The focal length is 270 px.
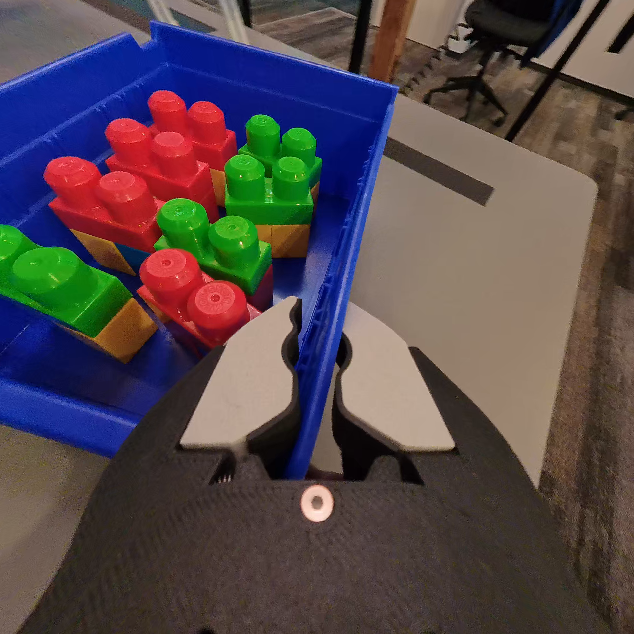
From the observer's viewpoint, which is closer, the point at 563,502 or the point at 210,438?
the point at 210,438

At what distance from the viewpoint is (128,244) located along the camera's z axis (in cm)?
17.3

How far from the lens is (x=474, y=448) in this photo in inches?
2.50

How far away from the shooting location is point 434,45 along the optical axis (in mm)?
2918

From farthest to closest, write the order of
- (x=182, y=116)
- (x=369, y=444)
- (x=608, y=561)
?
(x=608, y=561) > (x=182, y=116) > (x=369, y=444)

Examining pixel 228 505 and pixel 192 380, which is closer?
pixel 228 505

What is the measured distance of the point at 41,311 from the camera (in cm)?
12.8

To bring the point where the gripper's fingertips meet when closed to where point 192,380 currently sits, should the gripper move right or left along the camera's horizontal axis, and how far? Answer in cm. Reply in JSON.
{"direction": "left", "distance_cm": 3.8}

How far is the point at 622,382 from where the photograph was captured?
1117mm

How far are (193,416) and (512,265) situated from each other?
1.060ft

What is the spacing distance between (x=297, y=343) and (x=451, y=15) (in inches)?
166.90

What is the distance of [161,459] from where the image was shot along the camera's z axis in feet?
0.199

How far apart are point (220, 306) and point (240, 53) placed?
0.744 ft

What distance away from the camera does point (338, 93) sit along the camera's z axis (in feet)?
0.715

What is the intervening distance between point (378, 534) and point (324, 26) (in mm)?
4294

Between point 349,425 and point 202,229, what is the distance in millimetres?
134

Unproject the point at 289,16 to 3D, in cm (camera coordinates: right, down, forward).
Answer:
(-30.7, -330.5, 292.4)

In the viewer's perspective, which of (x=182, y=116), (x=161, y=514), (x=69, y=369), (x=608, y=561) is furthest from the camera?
(x=608, y=561)

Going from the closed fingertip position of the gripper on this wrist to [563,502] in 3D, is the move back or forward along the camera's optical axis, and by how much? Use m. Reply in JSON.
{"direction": "forward", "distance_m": 0.724}

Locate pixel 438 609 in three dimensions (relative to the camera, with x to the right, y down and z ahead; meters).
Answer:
(0.018, 0.043, 0.039)

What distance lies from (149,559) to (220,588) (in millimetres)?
13

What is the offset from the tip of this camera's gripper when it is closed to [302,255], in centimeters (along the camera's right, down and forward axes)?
(-1.3, -4.6, 8.5)

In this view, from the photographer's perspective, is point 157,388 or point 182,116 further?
point 182,116

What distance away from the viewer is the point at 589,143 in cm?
225.1

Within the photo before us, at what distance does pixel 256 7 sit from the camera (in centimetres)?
293.8

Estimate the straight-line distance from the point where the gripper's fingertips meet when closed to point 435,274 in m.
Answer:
0.164

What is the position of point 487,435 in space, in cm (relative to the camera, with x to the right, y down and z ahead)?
(4.3, 3.0, 6.7)
